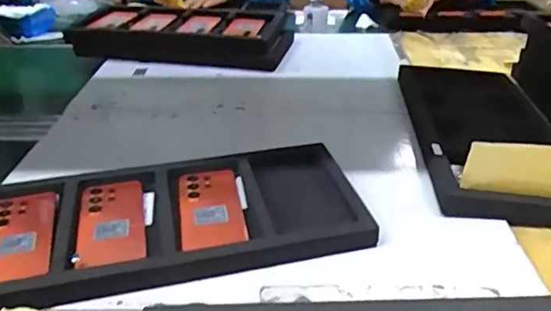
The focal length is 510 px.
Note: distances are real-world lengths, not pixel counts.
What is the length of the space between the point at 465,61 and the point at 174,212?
845 millimetres

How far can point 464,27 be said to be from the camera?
1.408 metres

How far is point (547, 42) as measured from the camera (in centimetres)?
102.5

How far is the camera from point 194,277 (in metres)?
0.565

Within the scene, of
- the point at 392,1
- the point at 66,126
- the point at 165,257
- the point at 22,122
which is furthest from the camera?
the point at 392,1

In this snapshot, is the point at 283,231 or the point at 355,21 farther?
the point at 355,21

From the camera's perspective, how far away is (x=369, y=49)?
4.021 ft

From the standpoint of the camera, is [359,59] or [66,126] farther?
[359,59]

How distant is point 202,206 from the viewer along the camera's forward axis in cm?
65.5

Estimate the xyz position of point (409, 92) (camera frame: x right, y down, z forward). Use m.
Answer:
(0.249, -0.117, 0.944)

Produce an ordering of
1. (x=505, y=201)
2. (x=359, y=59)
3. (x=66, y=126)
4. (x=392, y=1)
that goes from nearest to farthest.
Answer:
(x=505, y=201)
(x=66, y=126)
(x=359, y=59)
(x=392, y=1)

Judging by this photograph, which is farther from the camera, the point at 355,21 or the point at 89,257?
the point at 355,21

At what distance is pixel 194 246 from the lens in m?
0.587

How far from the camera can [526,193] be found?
0.640 meters

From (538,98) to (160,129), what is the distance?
2.434 feet

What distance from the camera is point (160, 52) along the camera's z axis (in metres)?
1.189

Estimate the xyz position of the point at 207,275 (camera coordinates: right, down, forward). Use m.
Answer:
(-0.075, 0.132, 0.568)

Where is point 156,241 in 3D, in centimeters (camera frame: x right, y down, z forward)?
(-13.7, 9.9, 59.6)

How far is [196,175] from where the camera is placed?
2.312ft

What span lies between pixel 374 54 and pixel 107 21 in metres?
0.637

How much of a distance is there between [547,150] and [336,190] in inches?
10.14

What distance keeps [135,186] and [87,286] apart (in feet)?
0.623

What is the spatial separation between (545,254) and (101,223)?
1.783 feet
